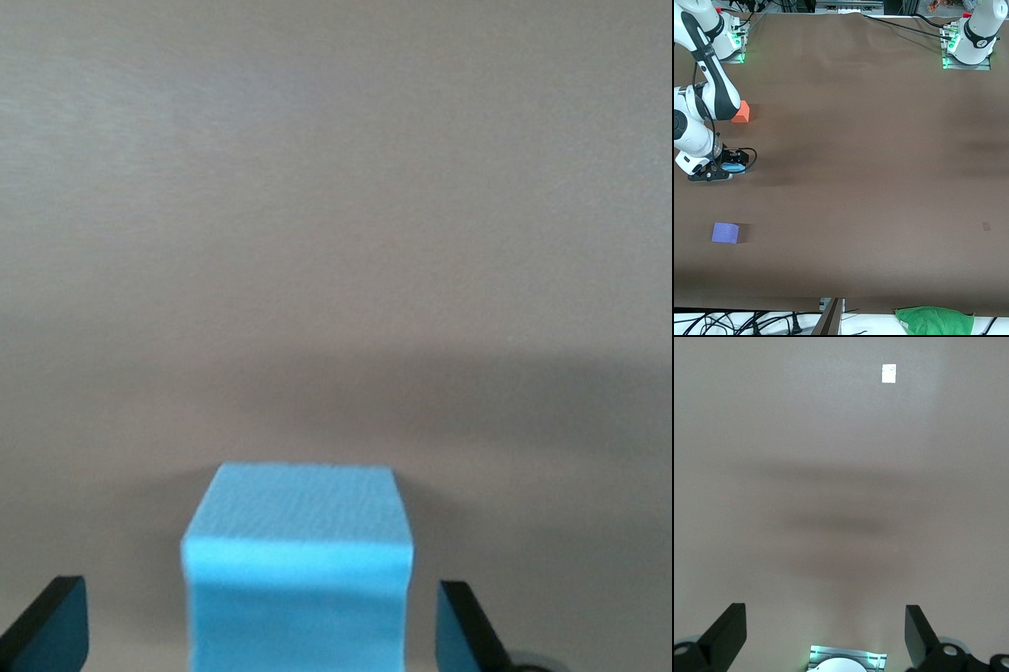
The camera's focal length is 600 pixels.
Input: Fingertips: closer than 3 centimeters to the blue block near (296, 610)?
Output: yes
